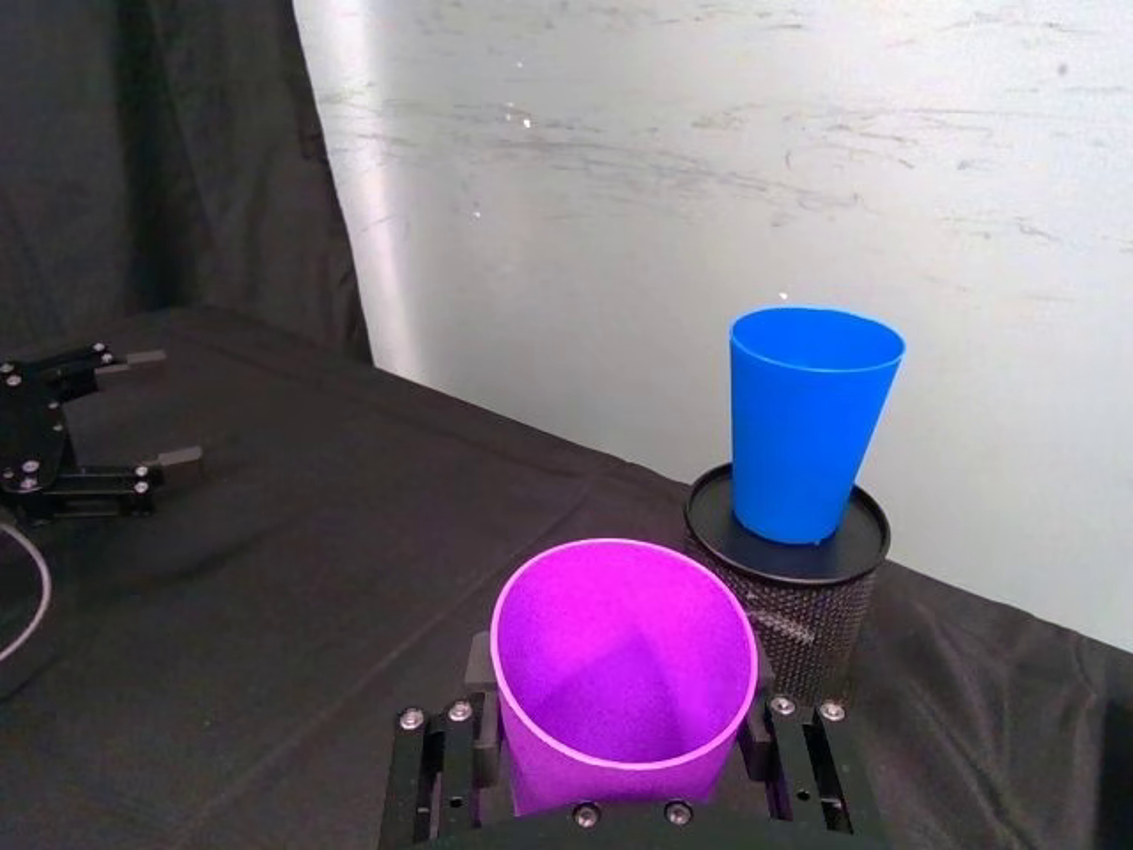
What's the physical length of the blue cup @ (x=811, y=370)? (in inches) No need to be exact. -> 4
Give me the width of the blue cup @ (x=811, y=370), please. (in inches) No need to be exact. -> 2
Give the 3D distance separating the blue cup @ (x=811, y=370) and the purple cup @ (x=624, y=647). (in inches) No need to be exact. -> 5
